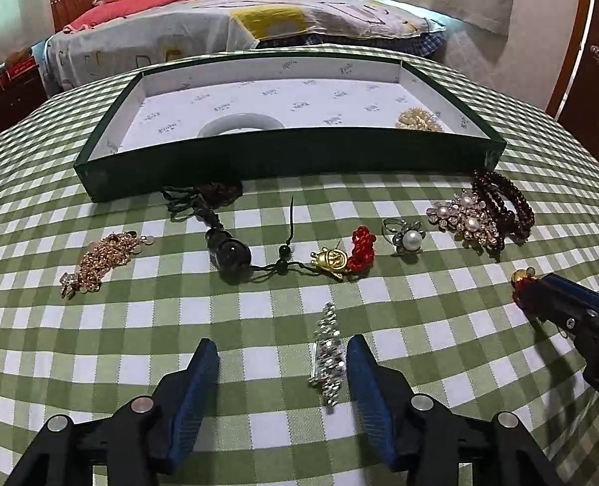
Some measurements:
The green tray @ (288, 164) lies at roughly 195 mm from the camera.
The depth at the point at (313, 369) is 119 mm.
Measured from the camera, the closer of the black bead pendant @ (231, 254) and the bed @ (239, 26) is the black bead pendant.
